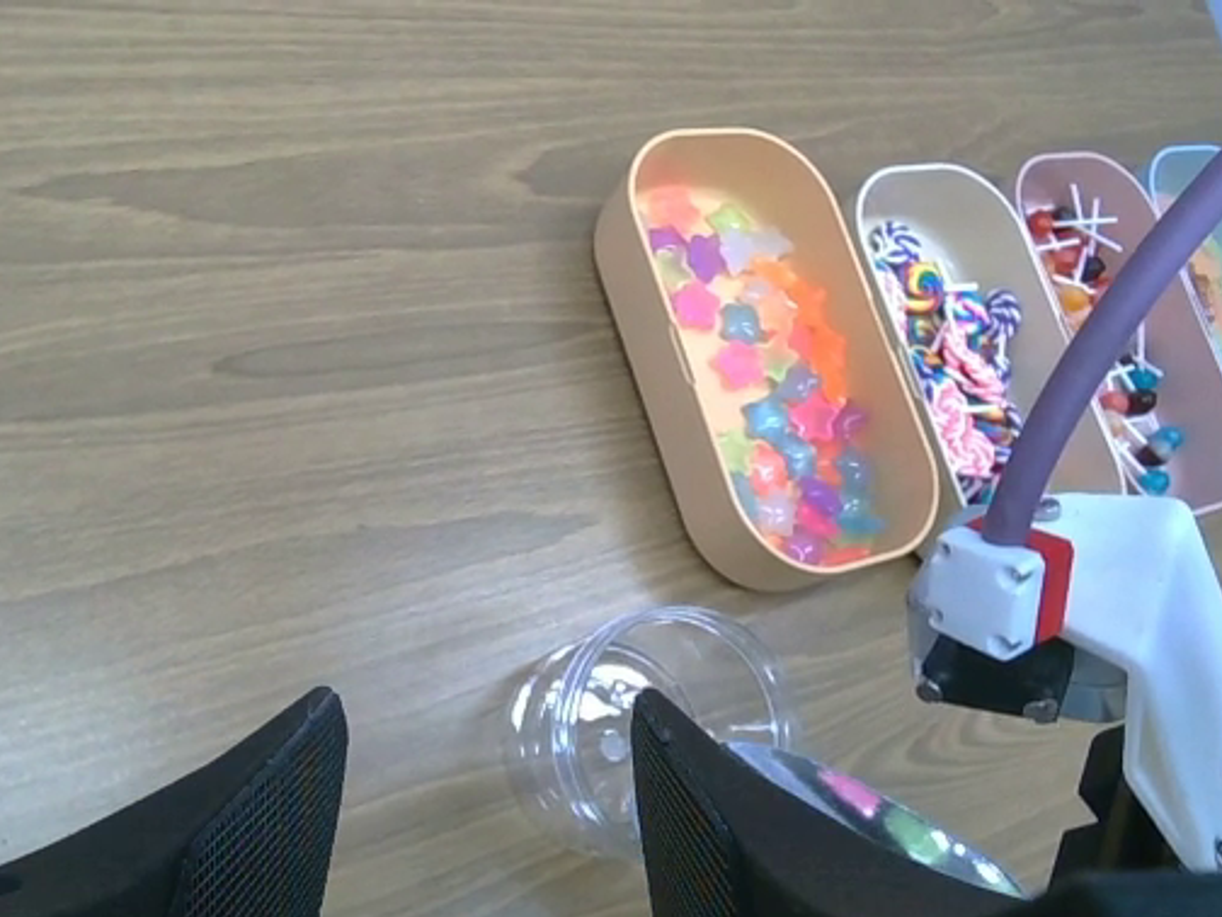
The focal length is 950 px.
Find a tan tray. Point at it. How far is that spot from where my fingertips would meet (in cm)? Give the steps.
Where the fingertips would meet: at (482, 714), depth: about 14.9 cm
Tan tray: at (745, 168), depth: about 40.9 cm
Ahead = object depth - fingertip depth = 40.9 - 14.9 = 26.0 cm
Right of the fingertips: about 10.3 cm
Down from the fingertips: about -20.3 cm
Straight-line distance = sqrt(ahead^2 + right^2 + down^2) = sqrt(26.0^2 + 10.3^2 + (-20.3)^2) = 34.6 cm
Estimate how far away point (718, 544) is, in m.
0.365
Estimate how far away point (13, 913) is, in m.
0.066
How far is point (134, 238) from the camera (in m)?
0.336
